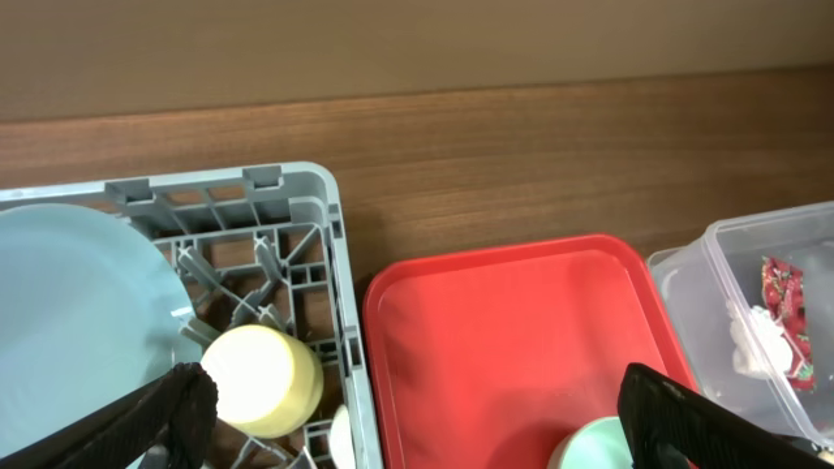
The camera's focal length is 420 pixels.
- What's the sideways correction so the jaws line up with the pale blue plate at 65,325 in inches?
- Left by 8.6 inches
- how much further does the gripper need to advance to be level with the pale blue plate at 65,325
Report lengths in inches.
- Approx. 5.4 inches
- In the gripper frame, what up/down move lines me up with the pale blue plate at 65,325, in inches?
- Down by 3.6 inches
